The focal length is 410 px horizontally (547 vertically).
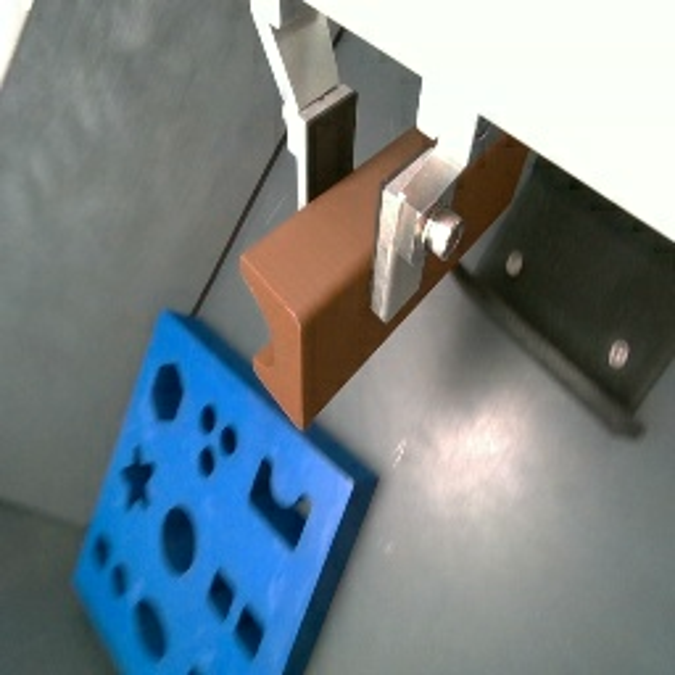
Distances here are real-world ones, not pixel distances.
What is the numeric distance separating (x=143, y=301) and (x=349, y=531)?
0.268 m

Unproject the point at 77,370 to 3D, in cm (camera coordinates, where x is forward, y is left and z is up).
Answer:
(42.5, 26.1, -2.4)

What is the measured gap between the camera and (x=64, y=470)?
1.493 feet

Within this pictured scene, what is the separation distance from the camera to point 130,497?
389 mm

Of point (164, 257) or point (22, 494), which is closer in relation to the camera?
point (164, 257)

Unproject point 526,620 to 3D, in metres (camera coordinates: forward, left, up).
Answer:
(0.269, -0.129, -0.139)

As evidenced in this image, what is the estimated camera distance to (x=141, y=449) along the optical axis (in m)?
0.391

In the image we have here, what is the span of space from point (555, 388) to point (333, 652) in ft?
0.745

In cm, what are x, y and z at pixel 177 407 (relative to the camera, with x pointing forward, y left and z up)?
(40.8, 15.0, -5.0)

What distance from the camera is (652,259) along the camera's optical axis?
0.250 meters

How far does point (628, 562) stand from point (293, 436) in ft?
0.726

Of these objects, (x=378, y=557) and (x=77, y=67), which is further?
(x=77, y=67)

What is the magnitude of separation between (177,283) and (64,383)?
0.145m

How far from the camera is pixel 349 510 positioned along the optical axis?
11.49 inches

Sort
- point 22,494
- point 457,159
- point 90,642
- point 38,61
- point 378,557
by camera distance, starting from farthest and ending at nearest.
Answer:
point 22,494, point 90,642, point 38,61, point 378,557, point 457,159

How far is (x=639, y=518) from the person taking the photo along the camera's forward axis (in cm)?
24.7

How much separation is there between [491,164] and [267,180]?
0.267 m

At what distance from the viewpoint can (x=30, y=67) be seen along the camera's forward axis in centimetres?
34.4

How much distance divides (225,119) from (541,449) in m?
0.335

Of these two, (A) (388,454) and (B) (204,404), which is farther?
(B) (204,404)

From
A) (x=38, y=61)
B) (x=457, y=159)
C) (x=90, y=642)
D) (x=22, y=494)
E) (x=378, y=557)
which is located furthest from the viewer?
(x=22, y=494)

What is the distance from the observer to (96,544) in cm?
40.4

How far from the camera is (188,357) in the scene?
367 mm
